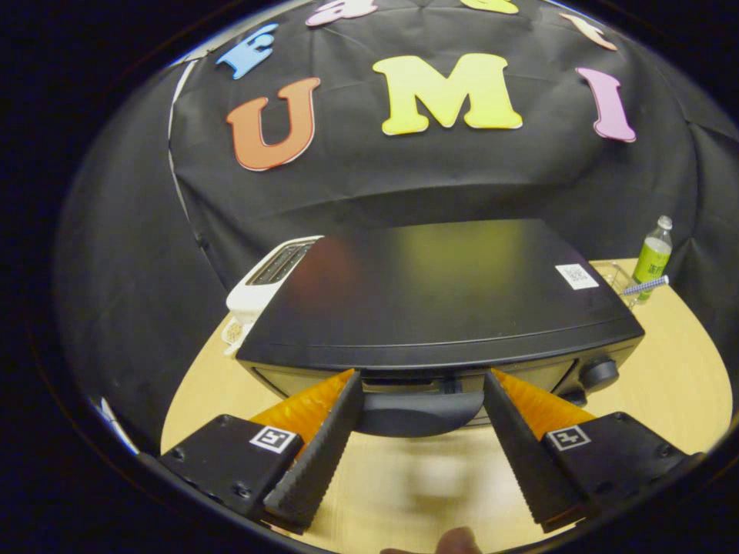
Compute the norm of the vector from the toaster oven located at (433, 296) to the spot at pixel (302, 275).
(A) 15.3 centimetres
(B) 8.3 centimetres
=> A
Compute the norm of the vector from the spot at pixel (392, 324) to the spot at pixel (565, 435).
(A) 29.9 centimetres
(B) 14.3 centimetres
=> B
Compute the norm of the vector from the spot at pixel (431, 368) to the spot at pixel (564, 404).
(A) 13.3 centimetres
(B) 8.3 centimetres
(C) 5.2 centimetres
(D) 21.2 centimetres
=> B
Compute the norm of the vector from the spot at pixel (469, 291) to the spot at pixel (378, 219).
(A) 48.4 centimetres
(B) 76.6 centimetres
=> A
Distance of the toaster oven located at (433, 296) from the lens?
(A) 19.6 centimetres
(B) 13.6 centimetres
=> A
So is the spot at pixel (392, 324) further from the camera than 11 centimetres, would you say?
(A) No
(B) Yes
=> B
